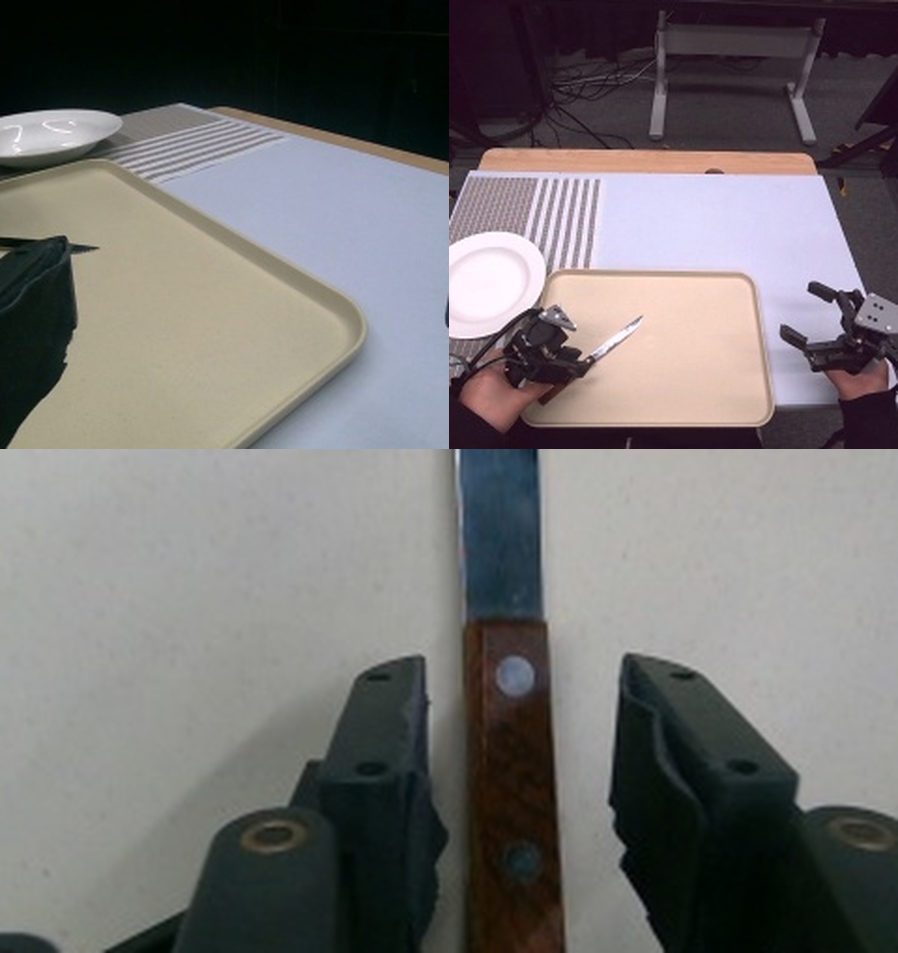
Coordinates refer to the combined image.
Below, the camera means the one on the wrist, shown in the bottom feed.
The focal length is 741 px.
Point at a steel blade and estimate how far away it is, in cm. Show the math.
Location: (501, 478)
Edge pixels: (459, 481), (538, 478)
Size in the image = √((538 − 459)² + (481 − 478)²) = 79 px
True size ≈ 1.3 cm
Depth = focal length × true size ÷ size in the image = 741 × 1.3 ÷ 79 = 12.2 cm
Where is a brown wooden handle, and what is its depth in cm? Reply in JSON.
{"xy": [514, 852], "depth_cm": 10.0}
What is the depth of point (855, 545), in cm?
14.1
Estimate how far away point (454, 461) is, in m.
0.126
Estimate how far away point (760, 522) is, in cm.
13.7
